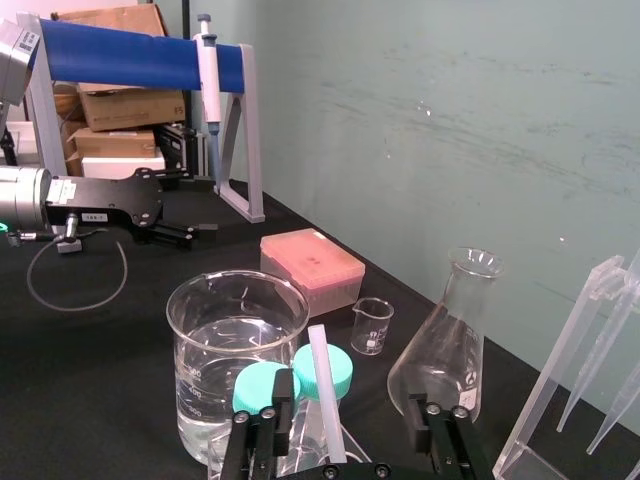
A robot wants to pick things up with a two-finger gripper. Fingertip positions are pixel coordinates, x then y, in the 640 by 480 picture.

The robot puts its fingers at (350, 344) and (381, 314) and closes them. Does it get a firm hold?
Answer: Yes

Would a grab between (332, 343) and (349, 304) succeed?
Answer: No

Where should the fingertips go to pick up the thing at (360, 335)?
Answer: [[340, 322], [397, 336]]

